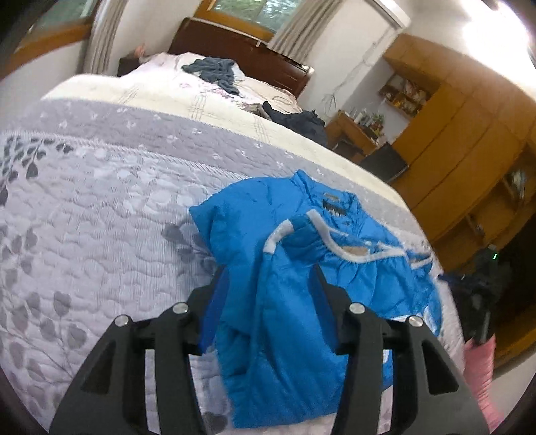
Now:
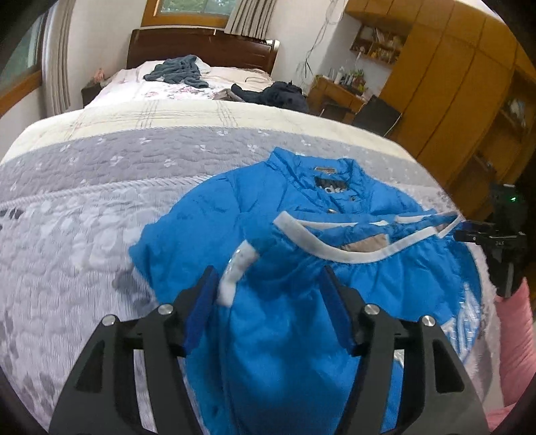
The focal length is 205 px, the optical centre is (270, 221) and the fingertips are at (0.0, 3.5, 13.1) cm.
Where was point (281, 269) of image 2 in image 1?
[303, 242]
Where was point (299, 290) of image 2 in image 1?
[307, 261]
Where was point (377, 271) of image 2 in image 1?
[358, 269]
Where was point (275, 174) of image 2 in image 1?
[296, 189]
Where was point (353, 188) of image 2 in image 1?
[350, 216]
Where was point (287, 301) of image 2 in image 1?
[300, 265]
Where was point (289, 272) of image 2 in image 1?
[305, 246]
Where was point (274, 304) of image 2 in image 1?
[294, 263]
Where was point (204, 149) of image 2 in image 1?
[244, 154]
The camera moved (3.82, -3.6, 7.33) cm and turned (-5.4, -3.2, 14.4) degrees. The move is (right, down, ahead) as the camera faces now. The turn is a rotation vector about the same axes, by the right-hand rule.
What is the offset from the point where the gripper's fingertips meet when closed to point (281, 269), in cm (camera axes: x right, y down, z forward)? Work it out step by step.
Match in image 1: (303, 242)
Lens distortion: small
Without the rotation = (303, 242) rotated by (5.4, 3.2, -14.4) degrees = (316, 213)
Shift in y = 213 - 269 = -56 px
Pixels from centre = 213 - 221 = -8 px
Depth = (focal length × move down - pixels from centre × move ahead) / shift = (205 × (-3.6) - (-8) × 7.33) / (-56) = (-738 - (-58.64)) / (-56) = -679.36 / (-56) = 12.1 cm
Right of the camera = (x - centre x) × depth / focal length = (281 - 270) × 12.1 / 205 = 0.6 cm
Down from the camera = (y - centre y) × depth / focal length = (269 - 221) × 12.1 / 205 = 2.8 cm
Offset = (right, down, depth) - fingertips = (0.6, 2.8, 12.1) - (0.0, 3.5, 13.1) = (0.6, -0.7, -1.0) cm
Between the fingers? yes
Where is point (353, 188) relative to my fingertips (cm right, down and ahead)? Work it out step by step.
Match in image 1: (350, 216)
Lens distortion: too large to triangulate
Depth ≈ 30.7 cm
Right of the camera ≈ 13.4 cm
Down from the camera ≈ -5.2 cm
Offset = (right, down, depth) - fingertips = (13.4, -5.2, 30.7) - (0.0, 3.5, 13.1) = (13.4, -8.7, 17.6) cm
Between the fingers? no
